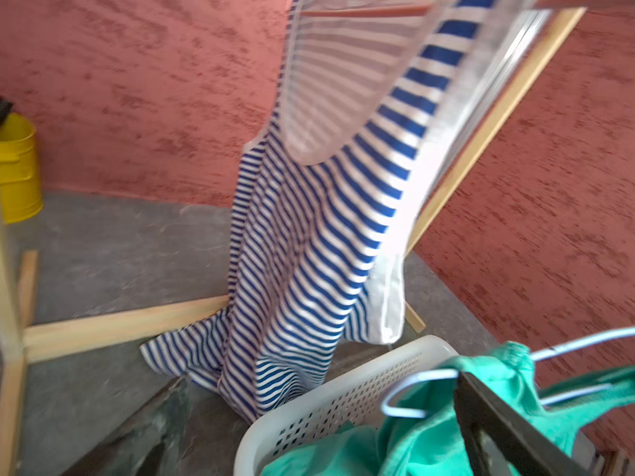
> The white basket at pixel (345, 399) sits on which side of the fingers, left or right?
right
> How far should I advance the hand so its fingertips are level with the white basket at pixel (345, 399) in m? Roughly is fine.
About 0.13 m.
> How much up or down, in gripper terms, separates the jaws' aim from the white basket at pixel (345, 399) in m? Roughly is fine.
Looks like 0.20 m down.
